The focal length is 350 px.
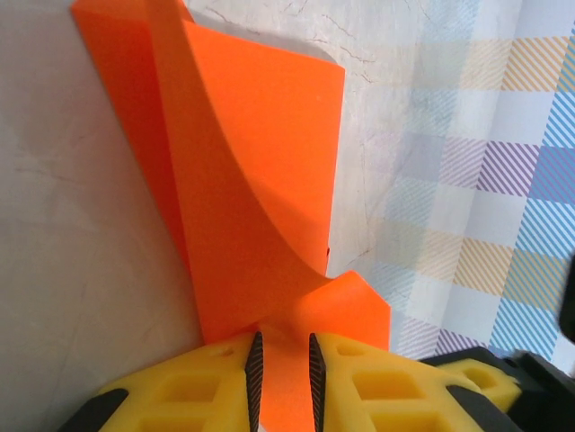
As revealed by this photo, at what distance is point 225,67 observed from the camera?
0.069 metres

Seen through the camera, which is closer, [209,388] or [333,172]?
[209,388]

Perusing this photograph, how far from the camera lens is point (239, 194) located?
7.4cm

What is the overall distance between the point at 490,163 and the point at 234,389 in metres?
0.663

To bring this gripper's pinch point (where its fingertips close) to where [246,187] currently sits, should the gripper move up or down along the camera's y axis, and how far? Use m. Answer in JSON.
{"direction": "up", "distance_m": 0.041}

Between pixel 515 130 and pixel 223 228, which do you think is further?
pixel 515 130

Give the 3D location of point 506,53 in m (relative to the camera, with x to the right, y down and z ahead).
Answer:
(0.326, -0.238, 0.508)

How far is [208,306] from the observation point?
0.079 m

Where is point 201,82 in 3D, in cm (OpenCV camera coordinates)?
(-1.4, -2.3, 6.1)

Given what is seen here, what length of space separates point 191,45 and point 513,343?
27.57 inches

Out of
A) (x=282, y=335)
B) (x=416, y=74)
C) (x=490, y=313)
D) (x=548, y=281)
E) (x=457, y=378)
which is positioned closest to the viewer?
(x=457, y=378)

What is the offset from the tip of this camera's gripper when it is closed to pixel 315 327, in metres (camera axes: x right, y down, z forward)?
(0.009, -0.003, 0.011)

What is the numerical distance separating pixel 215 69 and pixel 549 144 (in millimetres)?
667

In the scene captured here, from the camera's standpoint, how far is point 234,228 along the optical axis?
76 mm

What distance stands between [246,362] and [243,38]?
2.67 inches

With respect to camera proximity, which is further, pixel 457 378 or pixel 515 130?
pixel 515 130

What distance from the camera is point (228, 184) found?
0.071 metres

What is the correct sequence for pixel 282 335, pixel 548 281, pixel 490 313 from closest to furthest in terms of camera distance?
1. pixel 282 335
2. pixel 548 281
3. pixel 490 313

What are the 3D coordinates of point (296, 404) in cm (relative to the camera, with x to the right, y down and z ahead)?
(0.5, 5.9, 11.1)

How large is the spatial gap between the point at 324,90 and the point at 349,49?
2.4cm

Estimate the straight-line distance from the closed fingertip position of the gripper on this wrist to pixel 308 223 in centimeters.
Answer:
3.8

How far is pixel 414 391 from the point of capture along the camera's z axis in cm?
6.4

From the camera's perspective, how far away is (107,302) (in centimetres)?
6.2

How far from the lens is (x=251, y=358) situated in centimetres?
7.6

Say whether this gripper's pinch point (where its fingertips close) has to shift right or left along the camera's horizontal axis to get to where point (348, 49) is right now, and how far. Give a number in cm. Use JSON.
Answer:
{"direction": "right", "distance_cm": 2.0}

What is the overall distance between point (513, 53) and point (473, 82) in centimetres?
35.8

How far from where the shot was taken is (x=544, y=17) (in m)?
0.566
